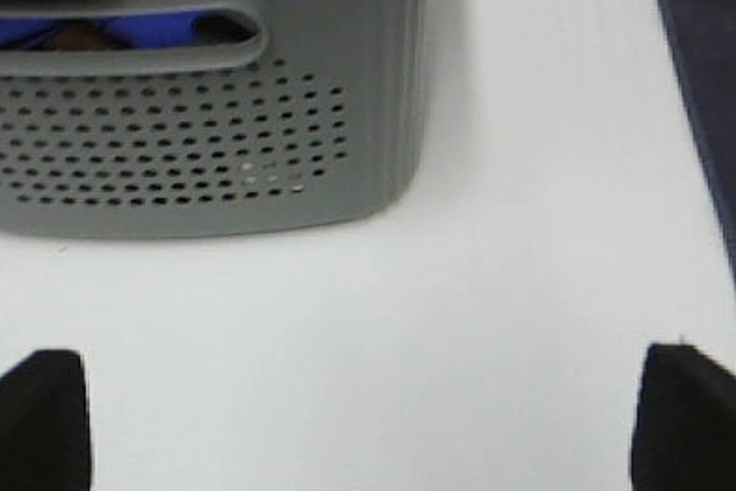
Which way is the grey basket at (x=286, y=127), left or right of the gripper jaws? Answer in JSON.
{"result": "left"}

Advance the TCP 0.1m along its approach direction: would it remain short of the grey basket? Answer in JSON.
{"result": true}

